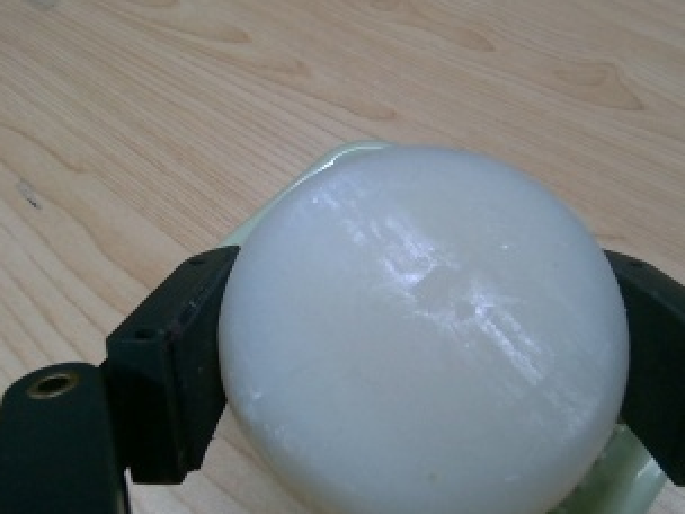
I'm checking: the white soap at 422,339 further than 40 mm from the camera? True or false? true
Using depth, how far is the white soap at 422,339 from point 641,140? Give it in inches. 6.5 in
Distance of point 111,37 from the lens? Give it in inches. 9.4 in
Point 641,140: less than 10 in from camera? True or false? true
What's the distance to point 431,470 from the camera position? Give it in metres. 0.065 m
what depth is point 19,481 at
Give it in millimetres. 52 mm
